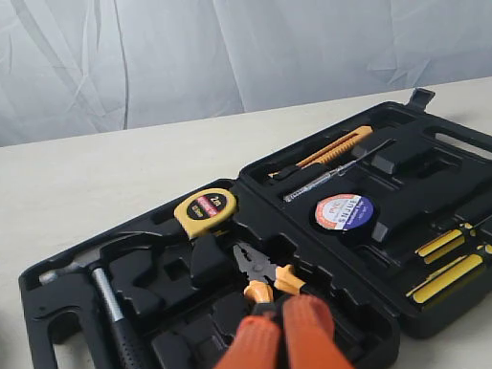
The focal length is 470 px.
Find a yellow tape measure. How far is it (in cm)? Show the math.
Pixel: (211, 206)
Edge pixels: (181, 224), (231, 193)
Apparent span = √((231 − 181)² + (224 − 193)²) = 59 px
Actual span ≈ 5.6 cm
Distance = focal length × actual span ÷ apparent span = 470 × 5.6 ÷ 59 = 44.6 cm
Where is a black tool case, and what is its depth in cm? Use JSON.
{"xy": [427, 185], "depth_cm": 40.9}
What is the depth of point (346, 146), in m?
0.50
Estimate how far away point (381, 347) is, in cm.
29.8
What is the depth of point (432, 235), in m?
0.38
